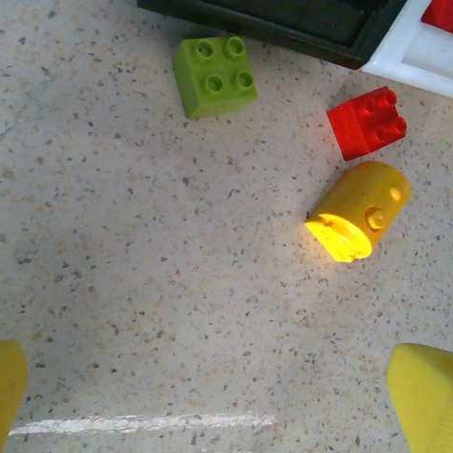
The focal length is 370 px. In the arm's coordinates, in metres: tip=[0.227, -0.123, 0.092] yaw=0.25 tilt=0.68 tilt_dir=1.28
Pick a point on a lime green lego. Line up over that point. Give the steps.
Lime green lego: pixel (215, 80)
Spot straight below the gripper: (137, 316)
Gap right in the image ≈ 0.030 m
Gap up in the image ≈ 0.108 m
Image right, in the arm's axes = (cos(yaw), sin(yaw)) = (cos(0.25), sin(0.25)) = (0.969, 0.247)
Image up, in the arm's axes = (-sin(yaw), cos(yaw)) = (-0.247, 0.969)
Move = gap right * image right + gap up * image up = 0.030 * (0.969, 0.247) + 0.108 * (-0.247, 0.969) = (0.002, 0.112) m
Goal = tip + move = (0.227, -0.123) + (0.002, 0.112) = (0.229, -0.011) m
Distance to move = sqrt(0.002^2 + 0.112^2) = 0.112 m
Already lined up (within 0.02 m)? 0.112 >= 0.02, so no
